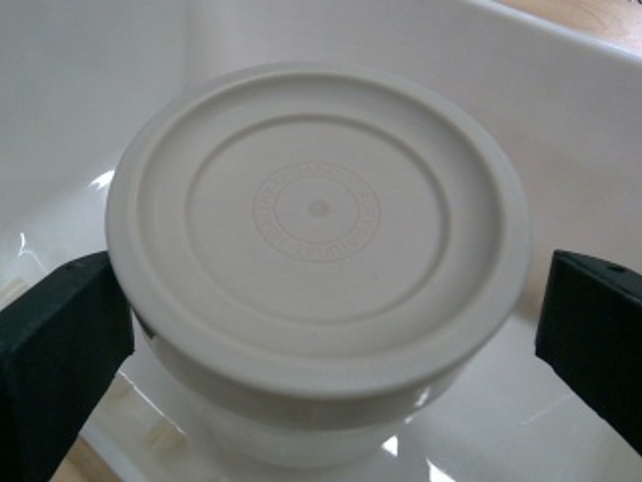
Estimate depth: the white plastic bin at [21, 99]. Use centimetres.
15.1 cm
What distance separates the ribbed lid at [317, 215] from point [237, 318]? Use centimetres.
2.7 cm
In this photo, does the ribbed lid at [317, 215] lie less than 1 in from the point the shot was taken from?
no
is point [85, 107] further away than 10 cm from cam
yes
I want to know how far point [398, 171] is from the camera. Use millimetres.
95 mm
